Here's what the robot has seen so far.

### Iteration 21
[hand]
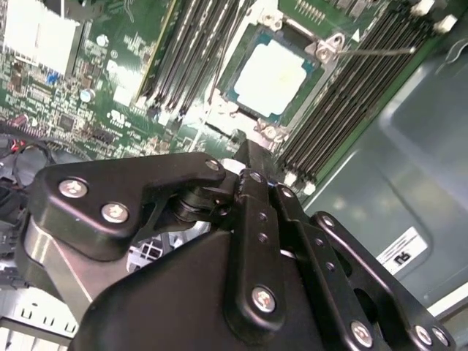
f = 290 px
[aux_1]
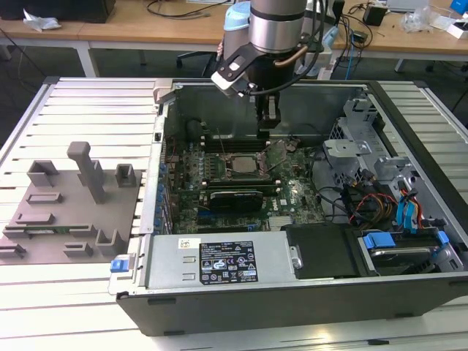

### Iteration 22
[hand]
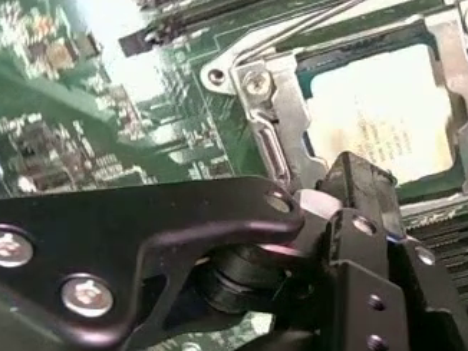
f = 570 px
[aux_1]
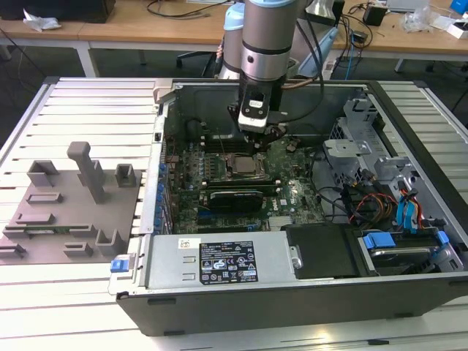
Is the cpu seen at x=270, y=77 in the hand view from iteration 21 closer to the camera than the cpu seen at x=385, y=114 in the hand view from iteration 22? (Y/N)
N
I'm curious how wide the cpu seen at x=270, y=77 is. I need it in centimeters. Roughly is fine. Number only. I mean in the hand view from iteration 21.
4
